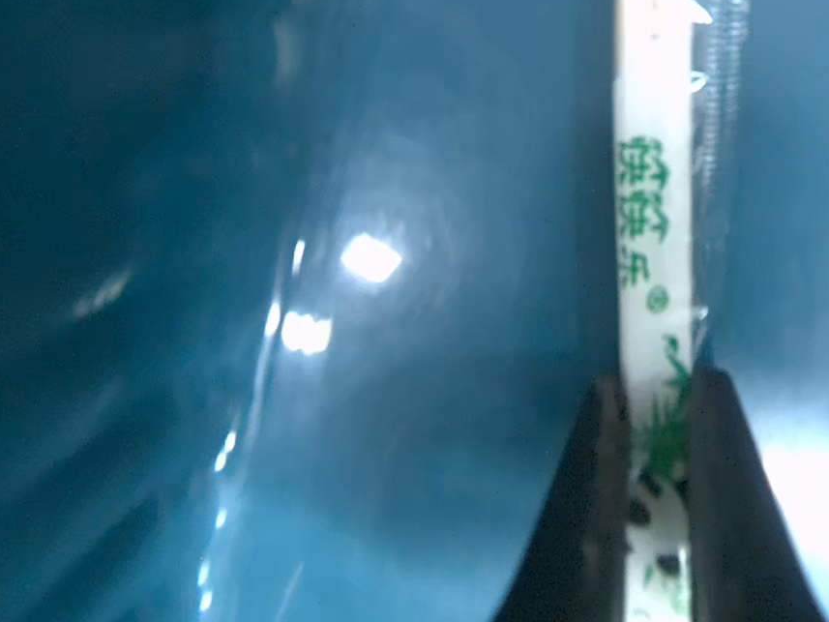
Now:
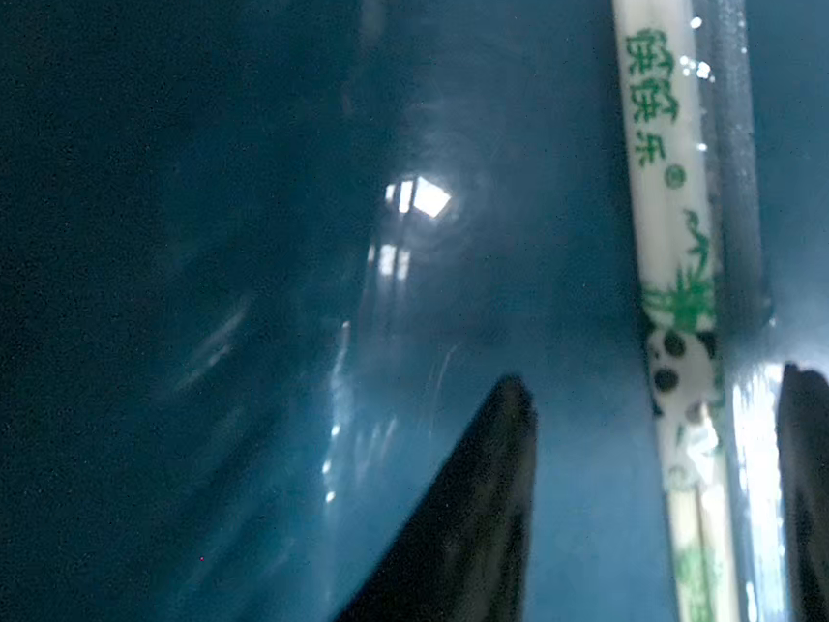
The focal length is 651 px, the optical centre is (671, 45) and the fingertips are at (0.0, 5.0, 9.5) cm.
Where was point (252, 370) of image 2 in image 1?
[118, 457]
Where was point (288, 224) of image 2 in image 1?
[175, 291]
